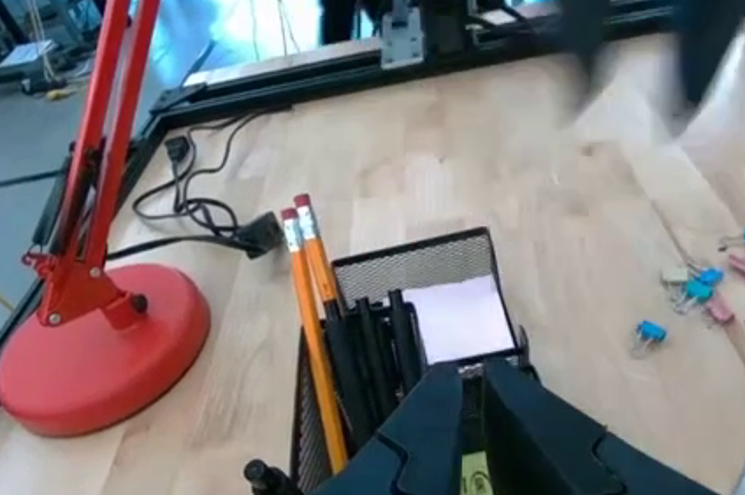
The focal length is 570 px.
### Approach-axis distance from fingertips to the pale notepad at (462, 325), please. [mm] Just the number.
224

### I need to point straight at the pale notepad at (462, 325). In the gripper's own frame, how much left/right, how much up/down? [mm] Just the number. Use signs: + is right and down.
(21, 90)

